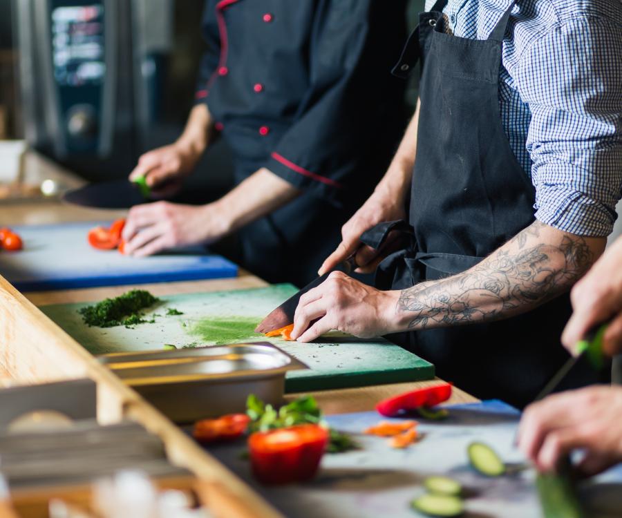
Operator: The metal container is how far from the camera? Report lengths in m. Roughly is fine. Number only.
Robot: 1.6
